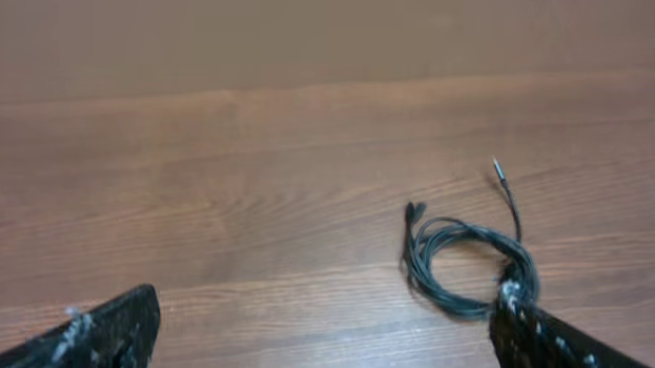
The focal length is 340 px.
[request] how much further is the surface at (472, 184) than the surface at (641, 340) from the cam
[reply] 5.1 in more distance.
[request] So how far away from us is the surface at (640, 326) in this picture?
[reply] I'd say 15.0 in.
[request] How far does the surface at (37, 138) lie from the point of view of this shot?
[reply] 21.1 in or so.
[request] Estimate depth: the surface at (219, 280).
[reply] 15.8 in from the camera.
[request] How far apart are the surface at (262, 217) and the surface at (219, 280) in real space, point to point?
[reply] approx 3.8 in
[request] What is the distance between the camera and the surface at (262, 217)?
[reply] I'd estimate 18.0 in.
